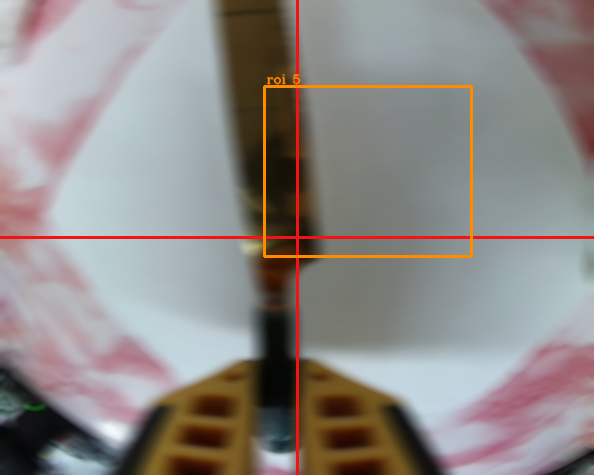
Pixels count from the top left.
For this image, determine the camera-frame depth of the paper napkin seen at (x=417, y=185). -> 0.086 m from the camera.
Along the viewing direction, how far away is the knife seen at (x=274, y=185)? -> Approximately 0.061 m.
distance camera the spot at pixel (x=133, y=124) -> I'd estimate 0.104 m.
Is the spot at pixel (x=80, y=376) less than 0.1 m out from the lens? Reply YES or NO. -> NO.
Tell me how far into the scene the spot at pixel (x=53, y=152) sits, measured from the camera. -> It's roughly 0.119 m from the lens.
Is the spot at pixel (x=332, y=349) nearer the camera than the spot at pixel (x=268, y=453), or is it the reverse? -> The spot at pixel (x=332, y=349) is nearer.
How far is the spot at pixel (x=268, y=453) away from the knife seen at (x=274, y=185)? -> Around 0.160 m.
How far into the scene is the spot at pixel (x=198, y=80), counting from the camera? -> The spot at pixel (x=198, y=80) sits about 0.094 m away.
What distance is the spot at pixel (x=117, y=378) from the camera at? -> 0.153 m from the camera.
